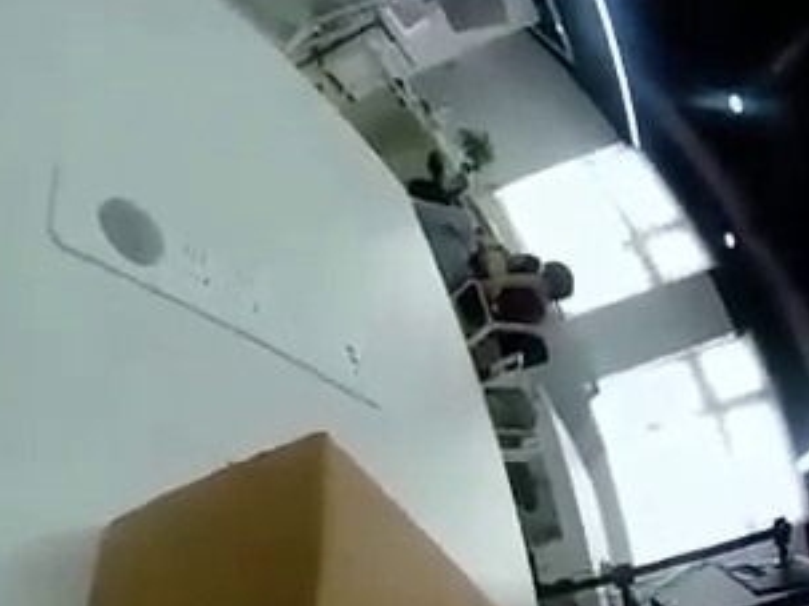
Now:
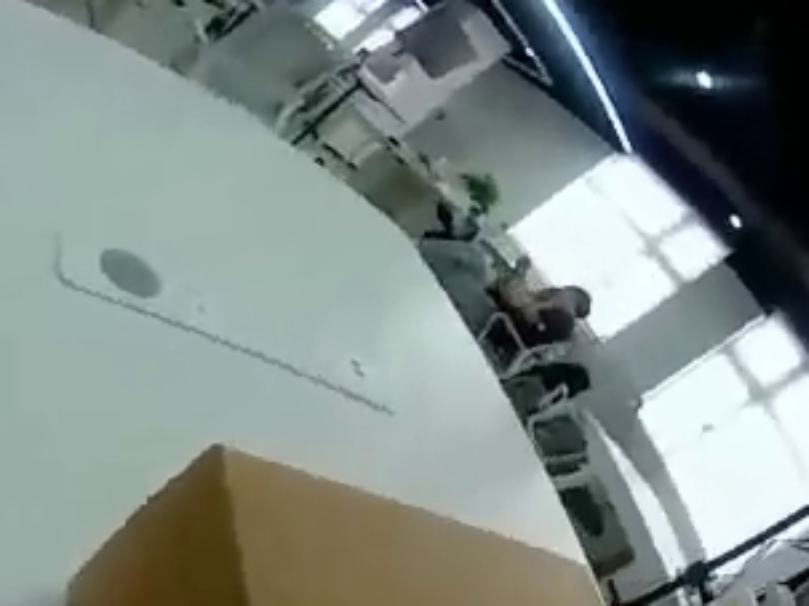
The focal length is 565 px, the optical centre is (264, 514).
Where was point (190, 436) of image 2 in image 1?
[181, 449]
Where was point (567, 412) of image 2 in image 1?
[520, 384]
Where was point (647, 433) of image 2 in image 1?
[594, 419]
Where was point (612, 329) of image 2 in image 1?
[579, 309]
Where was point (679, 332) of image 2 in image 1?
[646, 328]
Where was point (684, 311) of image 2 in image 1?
[656, 309]
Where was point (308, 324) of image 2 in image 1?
[307, 299]
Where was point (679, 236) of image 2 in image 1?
[667, 237]
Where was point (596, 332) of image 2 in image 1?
[564, 309]
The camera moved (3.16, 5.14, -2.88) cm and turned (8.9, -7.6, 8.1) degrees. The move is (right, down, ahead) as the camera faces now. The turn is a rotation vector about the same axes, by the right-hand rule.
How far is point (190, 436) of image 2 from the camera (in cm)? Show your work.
Same point in image 1: (181, 449)
Lens distortion: small
Without the rotation = (181, 449) rotated by (-8.9, 7.6, -8.1) degrees = (255, 544)
Disparity in y = 544 − 436 = 108 px
Pixels from centre = 544 − 514 = 30 px
Depth = (focal length × move down − pixels from centre × move ahead) / disparity = (565 × 5.14 − 30 × (-2.88)) / 108 = (2904.1 − (-86.4)) / 108 = 2990.5 / 108 = 27.7 cm
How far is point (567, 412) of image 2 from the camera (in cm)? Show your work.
Same point in image 1: (520, 384)
Lens distortion: too large to triangulate
Depth by eye ≈ 228.7 cm
